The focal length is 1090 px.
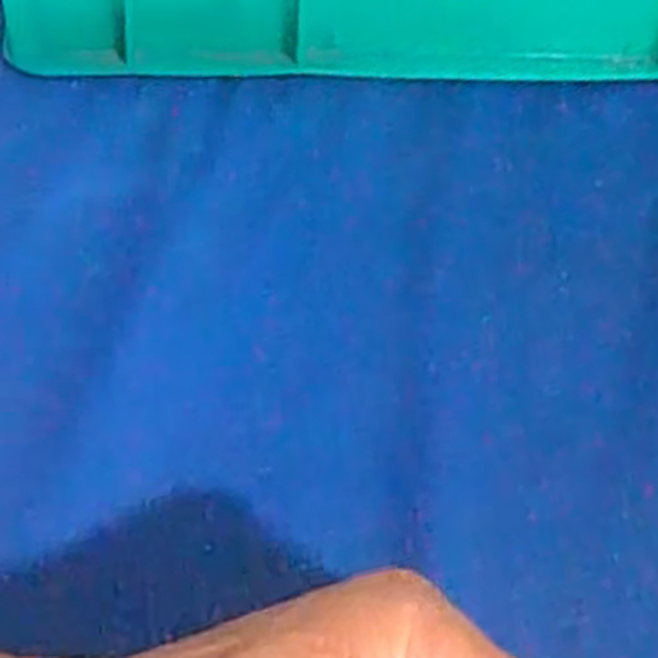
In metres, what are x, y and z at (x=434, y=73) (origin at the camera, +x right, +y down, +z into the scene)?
(0.044, -0.108, 0.451)

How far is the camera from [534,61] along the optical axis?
0.448 m

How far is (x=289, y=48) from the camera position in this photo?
435 mm

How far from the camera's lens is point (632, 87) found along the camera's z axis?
45.9 centimetres

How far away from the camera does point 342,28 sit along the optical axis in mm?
432

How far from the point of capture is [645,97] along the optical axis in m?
0.459

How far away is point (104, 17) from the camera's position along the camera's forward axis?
0.421m

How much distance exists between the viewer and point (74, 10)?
0.419m

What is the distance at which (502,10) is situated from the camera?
429 mm

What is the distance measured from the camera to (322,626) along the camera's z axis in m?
0.220
